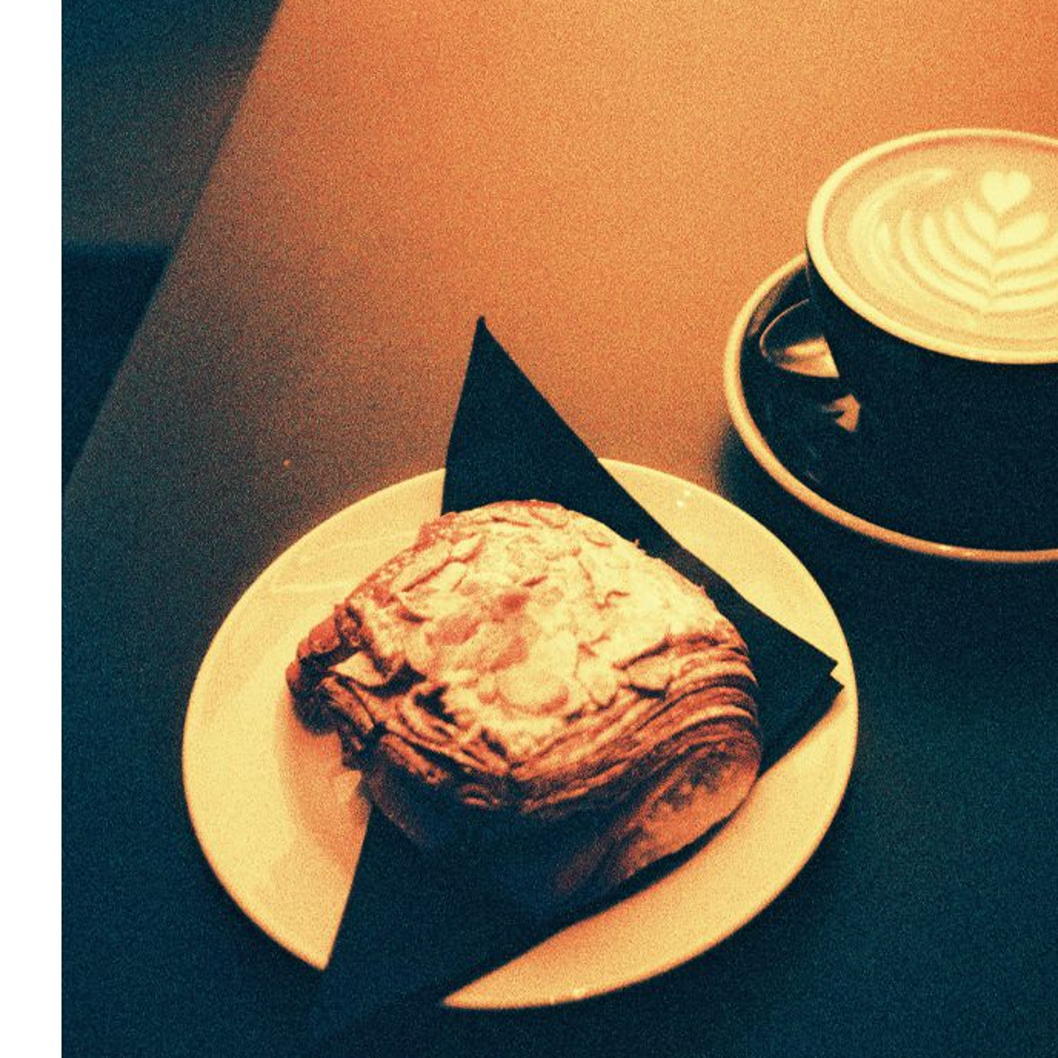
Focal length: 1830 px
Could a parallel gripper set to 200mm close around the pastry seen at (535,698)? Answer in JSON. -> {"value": true}
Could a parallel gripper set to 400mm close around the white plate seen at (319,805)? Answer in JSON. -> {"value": true}
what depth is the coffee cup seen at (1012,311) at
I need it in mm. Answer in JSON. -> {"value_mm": 569}
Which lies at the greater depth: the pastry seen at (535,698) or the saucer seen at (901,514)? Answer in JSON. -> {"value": "saucer"}
